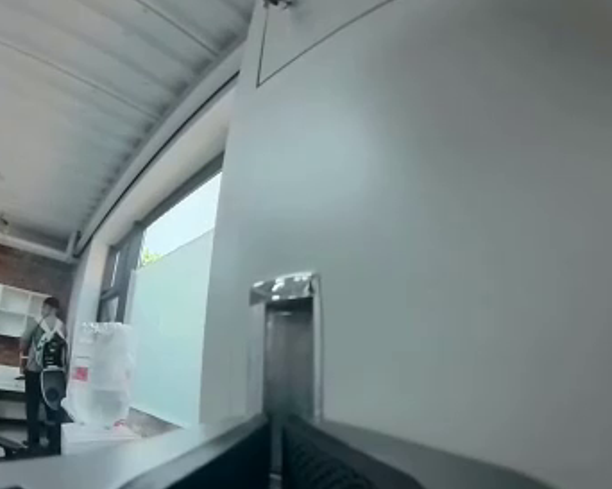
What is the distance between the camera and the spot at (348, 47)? 0.16 meters.
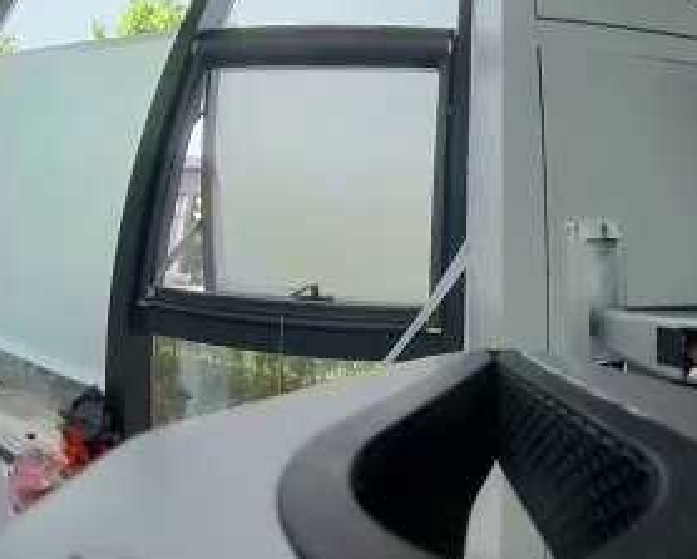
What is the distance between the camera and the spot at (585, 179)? 0.22 meters.
